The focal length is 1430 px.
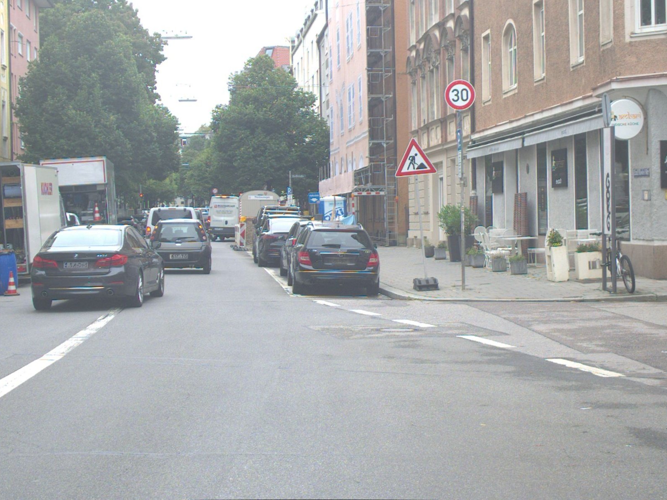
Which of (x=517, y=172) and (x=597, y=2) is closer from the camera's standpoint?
(x=597, y=2)

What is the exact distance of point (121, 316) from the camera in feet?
73.8

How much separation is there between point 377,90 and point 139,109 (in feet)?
55.5

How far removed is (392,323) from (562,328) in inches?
99.6

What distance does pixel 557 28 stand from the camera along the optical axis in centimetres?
3688

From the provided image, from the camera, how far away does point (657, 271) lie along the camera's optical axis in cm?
2820

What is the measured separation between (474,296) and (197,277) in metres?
10.3

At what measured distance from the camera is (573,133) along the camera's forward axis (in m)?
33.4

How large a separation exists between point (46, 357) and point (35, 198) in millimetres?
17730

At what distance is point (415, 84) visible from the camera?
63756mm

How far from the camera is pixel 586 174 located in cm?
3350

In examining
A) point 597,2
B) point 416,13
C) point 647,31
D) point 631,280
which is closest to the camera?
point 631,280

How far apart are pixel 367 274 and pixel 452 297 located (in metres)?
2.29

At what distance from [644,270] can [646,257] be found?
3418 mm

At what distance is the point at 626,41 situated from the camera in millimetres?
28083

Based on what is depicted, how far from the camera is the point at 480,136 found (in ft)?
152

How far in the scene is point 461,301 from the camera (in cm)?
2571

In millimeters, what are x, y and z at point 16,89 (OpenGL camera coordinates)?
(-16760, 8421, -75046)

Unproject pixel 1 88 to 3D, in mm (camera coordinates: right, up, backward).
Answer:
(-16469, 7986, -70549)

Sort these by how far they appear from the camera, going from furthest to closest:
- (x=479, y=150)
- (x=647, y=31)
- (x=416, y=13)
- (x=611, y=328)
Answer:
(x=416, y=13)
(x=479, y=150)
(x=647, y=31)
(x=611, y=328)

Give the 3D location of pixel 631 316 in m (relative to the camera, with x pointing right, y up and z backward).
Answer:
(4.32, -0.96, -20.80)

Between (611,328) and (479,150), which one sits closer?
(611,328)
